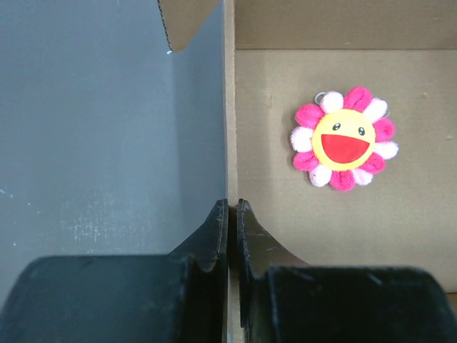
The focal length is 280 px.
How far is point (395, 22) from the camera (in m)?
0.17
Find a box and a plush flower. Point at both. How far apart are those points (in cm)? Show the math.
Box: pixel (293, 50), depth ≈ 20.3 cm
Plush flower: pixel (341, 143), depth ≈ 17.9 cm
Difference in the image plane ≈ 7.5 cm
Depth difference = 20.3 − 17.9 = 2.4 cm
Total distance = √(difference in the image plane² + depth difference²) = √(7.5² + 2.4²) = 7.9 cm
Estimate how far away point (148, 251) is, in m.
0.20
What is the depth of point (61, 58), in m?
0.21
